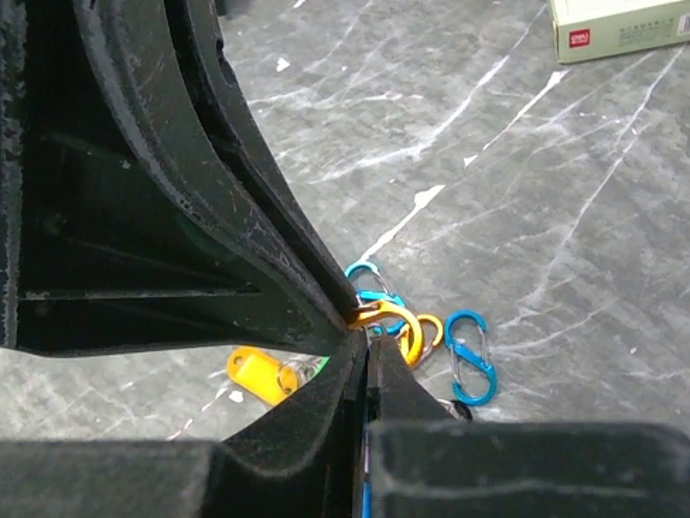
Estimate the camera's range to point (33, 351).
About 12.5 cm

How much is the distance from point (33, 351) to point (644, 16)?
About 36.0 cm

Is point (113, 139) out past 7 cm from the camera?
Yes

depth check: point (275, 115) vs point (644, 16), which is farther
Point (275, 115)

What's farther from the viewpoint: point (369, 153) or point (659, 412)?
Point (369, 153)

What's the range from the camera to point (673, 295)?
About 27.2 cm

